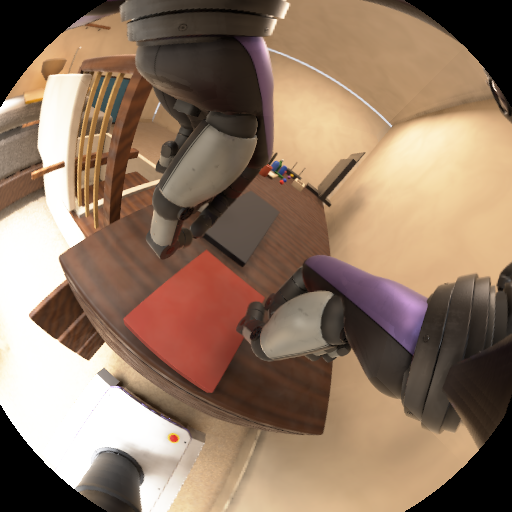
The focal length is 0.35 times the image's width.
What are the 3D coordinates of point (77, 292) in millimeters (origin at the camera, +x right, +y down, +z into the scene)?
(-315, 64, 197)

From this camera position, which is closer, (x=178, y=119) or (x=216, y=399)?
(x=178, y=119)

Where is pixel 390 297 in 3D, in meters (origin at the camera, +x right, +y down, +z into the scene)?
(0.076, 0.023, 0.079)

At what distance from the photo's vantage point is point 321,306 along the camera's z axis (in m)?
0.118

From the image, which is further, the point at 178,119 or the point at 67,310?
the point at 67,310

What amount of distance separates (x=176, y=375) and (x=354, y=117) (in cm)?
380.2

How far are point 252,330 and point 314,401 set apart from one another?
26.6cm

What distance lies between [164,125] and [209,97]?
500.6cm

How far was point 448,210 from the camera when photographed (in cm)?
49.8

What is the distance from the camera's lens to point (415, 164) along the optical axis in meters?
0.929

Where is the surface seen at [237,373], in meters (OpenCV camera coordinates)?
(-0.031, 0.194, 0.250)

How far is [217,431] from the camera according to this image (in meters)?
0.622

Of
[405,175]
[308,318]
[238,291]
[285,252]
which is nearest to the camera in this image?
[308,318]

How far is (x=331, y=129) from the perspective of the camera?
8.018ft

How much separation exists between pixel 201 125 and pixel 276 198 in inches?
34.07

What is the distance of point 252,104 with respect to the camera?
0.083 meters

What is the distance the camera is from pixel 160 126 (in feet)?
10.480

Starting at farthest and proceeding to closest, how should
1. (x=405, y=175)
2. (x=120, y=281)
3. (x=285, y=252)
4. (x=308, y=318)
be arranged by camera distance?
(x=405, y=175) > (x=285, y=252) > (x=120, y=281) > (x=308, y=318)

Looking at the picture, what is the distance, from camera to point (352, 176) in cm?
252.9

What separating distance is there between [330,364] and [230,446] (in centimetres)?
88.3

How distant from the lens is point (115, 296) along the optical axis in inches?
8.51

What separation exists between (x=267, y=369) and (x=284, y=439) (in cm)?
71.7
